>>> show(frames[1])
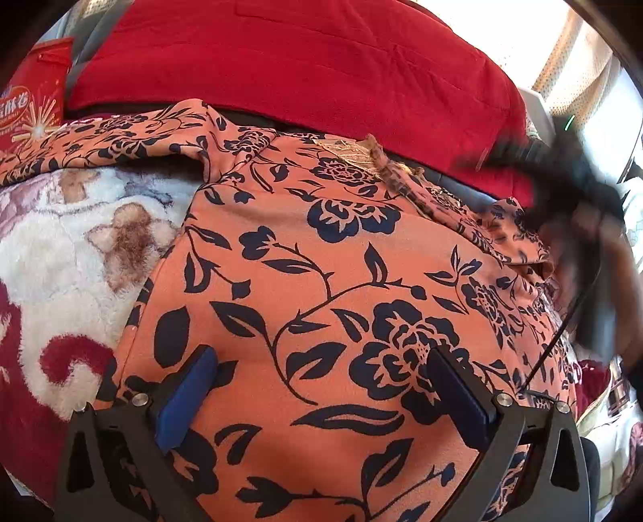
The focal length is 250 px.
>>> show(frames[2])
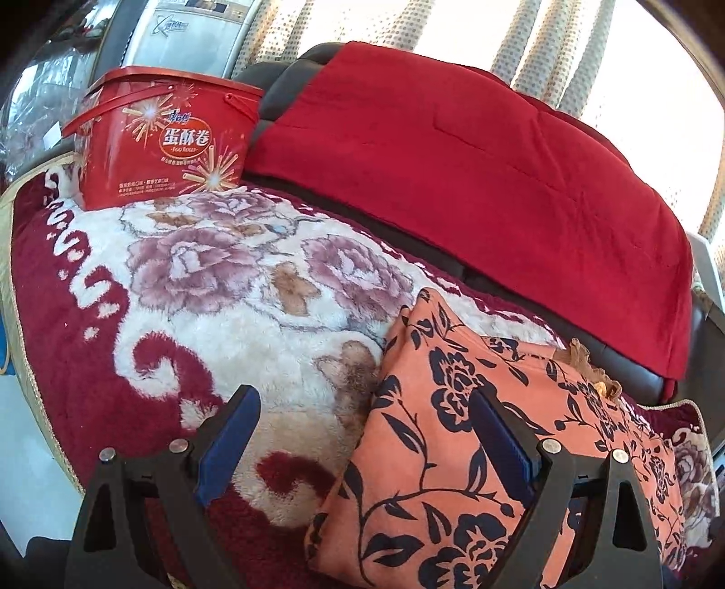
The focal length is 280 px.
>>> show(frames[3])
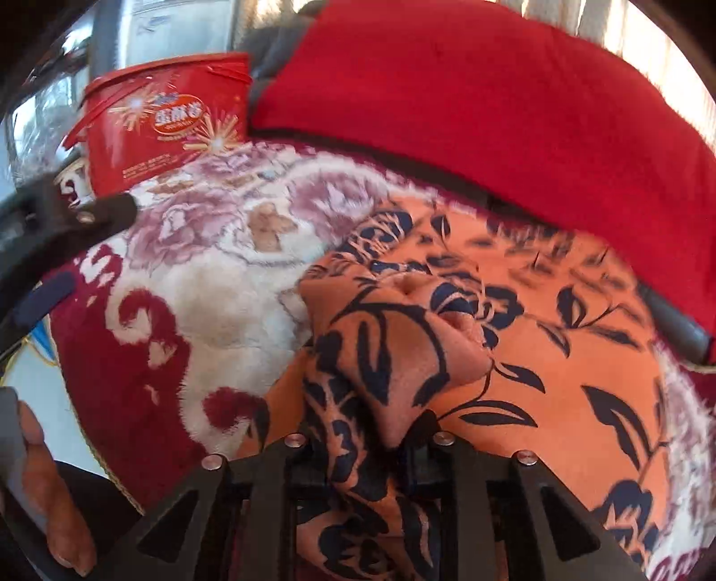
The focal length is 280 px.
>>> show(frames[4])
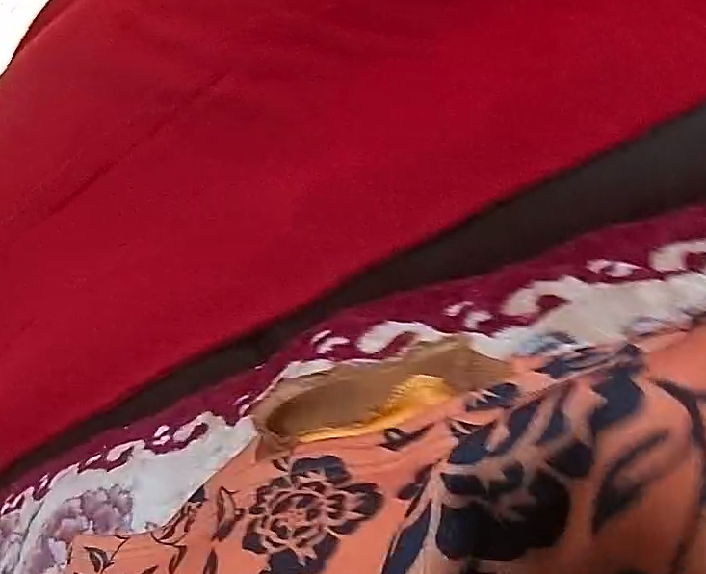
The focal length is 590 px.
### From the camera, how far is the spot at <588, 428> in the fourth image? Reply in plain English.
The camera sees the spot at <588, 428> in the fourth image at a depth of 0.097 m.

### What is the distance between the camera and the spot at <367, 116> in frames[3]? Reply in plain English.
The distance between the lens and the spot at <367, 116> in frames[3] is 0.348 m.

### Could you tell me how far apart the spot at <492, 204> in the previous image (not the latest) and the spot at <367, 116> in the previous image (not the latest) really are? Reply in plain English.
In the real scene, the spot at <492, 204> in the previous image (not the latest) and the spot at <367, 116> in the previous image (not the latest) are separated by 0.233 m, point to point.

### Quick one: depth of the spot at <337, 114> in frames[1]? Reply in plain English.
The spot at <337, 114> in frames[1] is at a depth of 0.331 m.

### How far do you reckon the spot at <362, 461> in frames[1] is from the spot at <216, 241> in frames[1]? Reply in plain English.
From the spot at <362, 461> in frames[1] to the spot at <216, 241> in frames[1] it is 0.135 m.

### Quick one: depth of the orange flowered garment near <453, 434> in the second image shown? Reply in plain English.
The camera sees the orange flowered garment near <453, 434> in the second image shown at a depth of 0.144 m.

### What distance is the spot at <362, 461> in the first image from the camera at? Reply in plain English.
From where the picture was taken, the spot at <362, 461> in the first image is about 0.080 m away.

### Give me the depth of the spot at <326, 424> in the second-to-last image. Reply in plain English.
The estimated depth of the spot at <326, 424> in the second-to-last image from the camera is 0.074 m.

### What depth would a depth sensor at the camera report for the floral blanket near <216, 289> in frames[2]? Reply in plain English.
The camera depth at the floral blanket near <216, 289> in frames[2] is 0.186 m.

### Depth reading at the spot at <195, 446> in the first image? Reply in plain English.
The range from the camera to the spot at <195, 446> in the first image is 0.070 m.

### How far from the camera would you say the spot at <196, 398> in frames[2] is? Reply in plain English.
The camera is separated from the spot at <196, 398> in frames[2] by 0.127 m.

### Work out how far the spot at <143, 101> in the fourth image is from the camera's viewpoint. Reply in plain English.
The camera is separated from the spot at <143, 101> in the fourth image by 0.591 m.

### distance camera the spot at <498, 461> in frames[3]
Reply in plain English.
The camera depth at the spot at <498, 461> in frames[3] is 0.067 m.

